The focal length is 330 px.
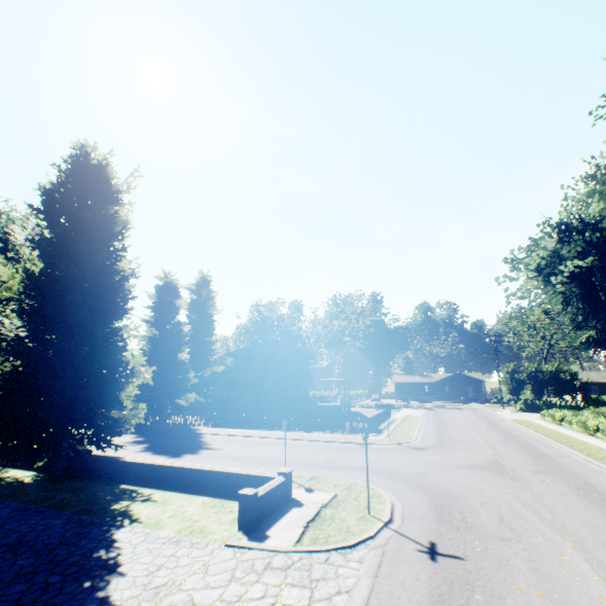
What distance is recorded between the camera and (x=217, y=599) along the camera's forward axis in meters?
5.94

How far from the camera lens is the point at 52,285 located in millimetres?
14552

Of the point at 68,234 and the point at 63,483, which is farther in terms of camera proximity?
the point at 68,234

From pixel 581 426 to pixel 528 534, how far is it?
77.1 ft

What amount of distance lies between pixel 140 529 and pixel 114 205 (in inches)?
588

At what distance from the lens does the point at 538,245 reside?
834 inches

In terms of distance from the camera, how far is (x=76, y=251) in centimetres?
1539

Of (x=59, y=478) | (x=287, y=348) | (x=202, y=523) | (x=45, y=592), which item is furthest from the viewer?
(x=287, y=348)

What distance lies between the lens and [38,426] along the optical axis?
1228cm

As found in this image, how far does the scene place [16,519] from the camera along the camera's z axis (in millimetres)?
9643

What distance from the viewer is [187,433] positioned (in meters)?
26.7

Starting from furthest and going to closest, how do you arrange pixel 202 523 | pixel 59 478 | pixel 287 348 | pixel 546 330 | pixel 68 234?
pixel 546 330, pixel 287 348, pixel 68 234, pixel 59 478, pixel 202 523

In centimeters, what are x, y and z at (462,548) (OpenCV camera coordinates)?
(386, 598, 785)

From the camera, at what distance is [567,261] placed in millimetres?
18277

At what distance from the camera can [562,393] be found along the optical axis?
46.2 m

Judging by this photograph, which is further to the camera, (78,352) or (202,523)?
(78,352)

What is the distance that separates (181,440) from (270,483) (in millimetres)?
15404

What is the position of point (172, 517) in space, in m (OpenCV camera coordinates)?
(-3.96, 6.51, 9.80)

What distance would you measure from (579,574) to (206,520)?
914 centimetres

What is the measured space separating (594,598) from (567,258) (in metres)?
18.2

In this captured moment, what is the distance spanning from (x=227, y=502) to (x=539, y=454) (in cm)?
1792

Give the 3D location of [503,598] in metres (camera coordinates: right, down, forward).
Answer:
(3.74, 5.53, 6.02)

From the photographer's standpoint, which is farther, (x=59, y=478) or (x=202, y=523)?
(x=59, y=478)
